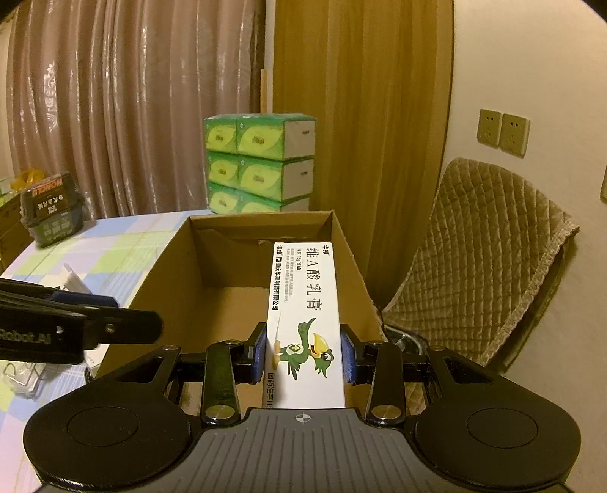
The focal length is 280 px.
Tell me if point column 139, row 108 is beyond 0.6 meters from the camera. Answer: Yes.
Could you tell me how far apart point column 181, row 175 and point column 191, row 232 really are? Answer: About 1.262 meters.
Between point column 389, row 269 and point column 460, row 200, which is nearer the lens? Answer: Point column 460, row 200.
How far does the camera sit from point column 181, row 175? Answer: About 1.446 meters.
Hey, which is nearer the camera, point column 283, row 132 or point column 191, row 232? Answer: Point column 191, row 232.
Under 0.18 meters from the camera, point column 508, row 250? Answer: No.
